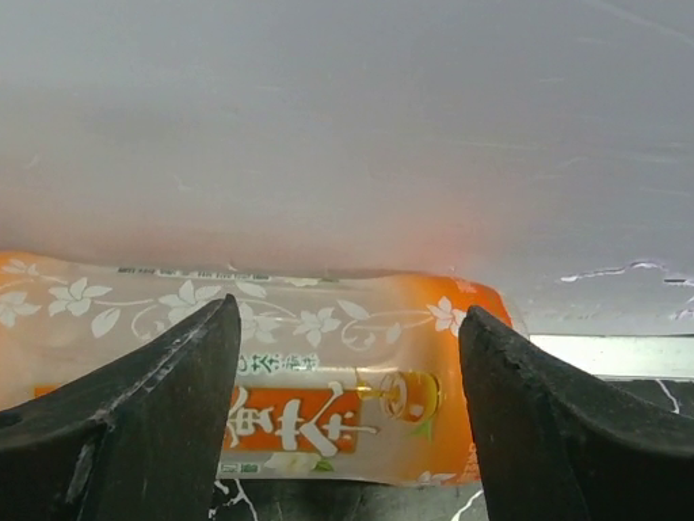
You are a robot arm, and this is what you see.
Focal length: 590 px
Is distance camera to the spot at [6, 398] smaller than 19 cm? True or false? True.
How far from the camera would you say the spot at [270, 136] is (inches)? Estimated at 5 in.
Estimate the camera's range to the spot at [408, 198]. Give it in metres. 0.16 m.
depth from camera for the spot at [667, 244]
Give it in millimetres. I'd say 189 mm.
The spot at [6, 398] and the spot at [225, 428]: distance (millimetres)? approx 52 mm
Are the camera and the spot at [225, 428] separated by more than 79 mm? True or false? True.
